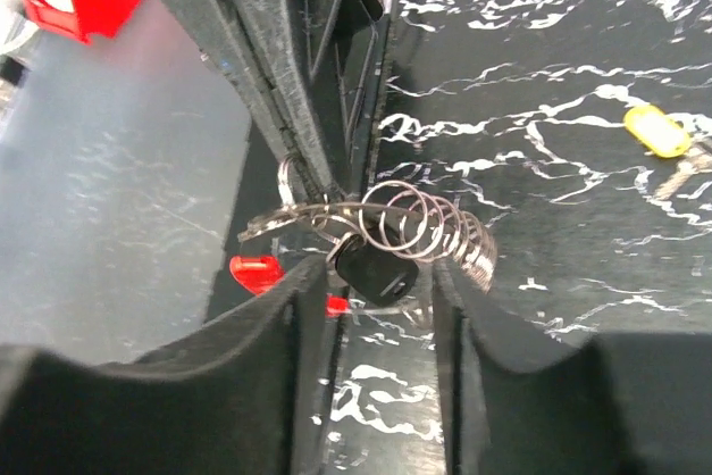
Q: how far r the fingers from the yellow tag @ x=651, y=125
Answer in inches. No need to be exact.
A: Approx. 11 in
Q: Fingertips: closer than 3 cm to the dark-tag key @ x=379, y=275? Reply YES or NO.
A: YES
